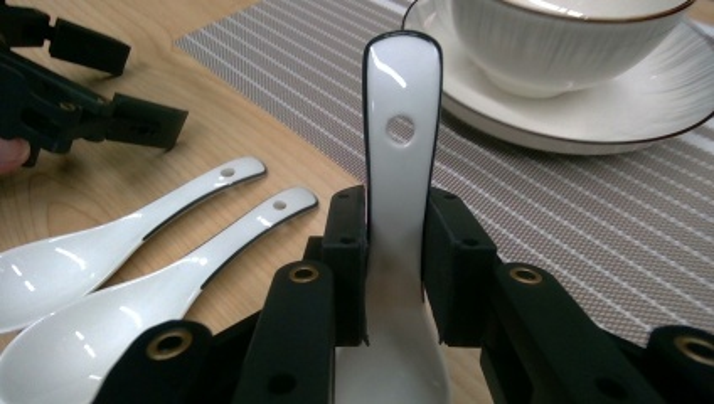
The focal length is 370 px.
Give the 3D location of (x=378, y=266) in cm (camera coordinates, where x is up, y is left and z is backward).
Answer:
(-1.7, -0.6, -9.5)

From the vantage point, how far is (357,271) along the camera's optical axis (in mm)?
76

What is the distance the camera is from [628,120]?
0.211 metres

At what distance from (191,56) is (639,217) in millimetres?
302

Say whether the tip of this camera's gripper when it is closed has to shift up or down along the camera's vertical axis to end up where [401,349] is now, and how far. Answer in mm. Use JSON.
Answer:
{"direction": "down", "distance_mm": 32}

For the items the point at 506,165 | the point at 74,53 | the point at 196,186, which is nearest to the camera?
the point at 196,186

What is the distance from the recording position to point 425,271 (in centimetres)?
9.4

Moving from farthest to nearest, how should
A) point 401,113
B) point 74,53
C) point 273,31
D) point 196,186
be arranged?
1. point 273,31
2. point 74,53
3. point 196,186
4. point 401,113

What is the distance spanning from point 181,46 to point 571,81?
26.8 cm

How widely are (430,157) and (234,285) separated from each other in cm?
11.6

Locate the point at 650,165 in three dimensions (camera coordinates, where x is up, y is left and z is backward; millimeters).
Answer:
(20, -164, -202)

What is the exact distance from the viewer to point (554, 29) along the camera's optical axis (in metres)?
0.159

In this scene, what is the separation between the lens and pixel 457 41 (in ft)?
0.810

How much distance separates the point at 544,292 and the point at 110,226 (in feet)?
0.585

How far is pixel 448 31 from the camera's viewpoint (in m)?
0.246

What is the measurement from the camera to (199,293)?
6.34 inches

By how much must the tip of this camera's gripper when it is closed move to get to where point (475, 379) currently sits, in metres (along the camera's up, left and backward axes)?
(-0.062, -0.037, -0.027)

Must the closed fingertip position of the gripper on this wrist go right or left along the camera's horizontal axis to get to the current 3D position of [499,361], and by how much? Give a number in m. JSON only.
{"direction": "right", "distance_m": 0.019}

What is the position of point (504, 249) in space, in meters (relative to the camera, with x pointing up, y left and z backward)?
(-0.023, -0.070, -0.172)

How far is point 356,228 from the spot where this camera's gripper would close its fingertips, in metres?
0.031

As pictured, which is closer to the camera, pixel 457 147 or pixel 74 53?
pixel 457 147

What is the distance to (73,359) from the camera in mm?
132

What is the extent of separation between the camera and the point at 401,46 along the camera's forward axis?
80 millimetres

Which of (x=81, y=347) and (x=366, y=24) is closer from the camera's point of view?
(x=81, y=347)

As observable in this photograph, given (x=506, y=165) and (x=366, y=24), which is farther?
(x=366, y=24)

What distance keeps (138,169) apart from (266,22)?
0.164 m
